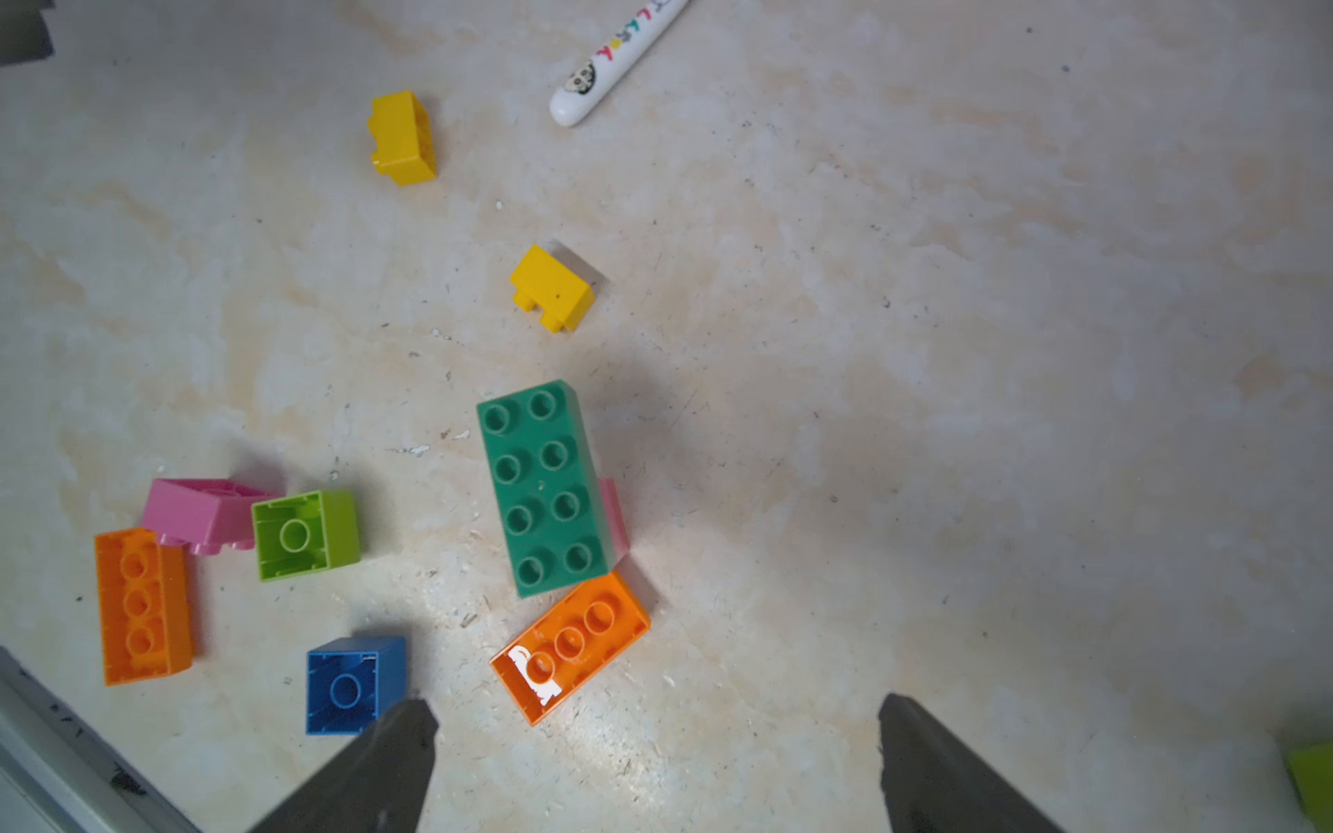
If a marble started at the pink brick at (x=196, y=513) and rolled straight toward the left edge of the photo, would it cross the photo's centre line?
no

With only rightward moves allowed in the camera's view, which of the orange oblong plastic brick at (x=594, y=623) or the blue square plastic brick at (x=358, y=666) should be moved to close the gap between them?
the blue square plastic brick

